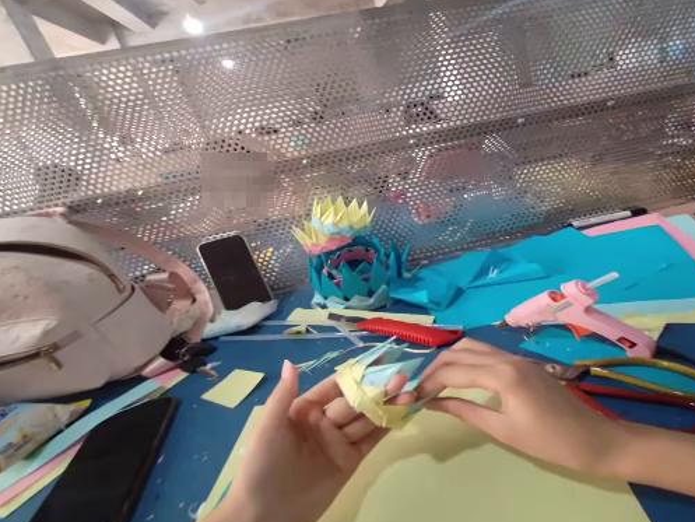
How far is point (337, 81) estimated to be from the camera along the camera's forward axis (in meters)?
7.279

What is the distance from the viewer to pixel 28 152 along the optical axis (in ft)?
7.353

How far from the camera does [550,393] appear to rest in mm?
289

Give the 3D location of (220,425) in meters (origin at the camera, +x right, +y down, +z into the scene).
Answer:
(-0.119, 0.204, 0.449)

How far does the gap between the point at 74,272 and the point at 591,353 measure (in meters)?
0.554

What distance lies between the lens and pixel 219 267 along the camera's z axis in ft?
7.712

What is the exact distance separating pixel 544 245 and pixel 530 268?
0.084 metres

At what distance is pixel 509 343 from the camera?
473 millimetres

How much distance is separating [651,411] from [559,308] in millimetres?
121

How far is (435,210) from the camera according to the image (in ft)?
2.923

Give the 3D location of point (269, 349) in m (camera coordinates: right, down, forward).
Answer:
(-0.095, 0.141, 0.568)

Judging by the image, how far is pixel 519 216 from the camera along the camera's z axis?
0.798 meters

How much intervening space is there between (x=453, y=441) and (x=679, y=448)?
0.524 feet

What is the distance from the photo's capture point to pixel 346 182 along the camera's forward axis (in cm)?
118.8

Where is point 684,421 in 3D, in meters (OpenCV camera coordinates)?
(0.252, 0.156, 0.331)

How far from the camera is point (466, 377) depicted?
0.306 metres
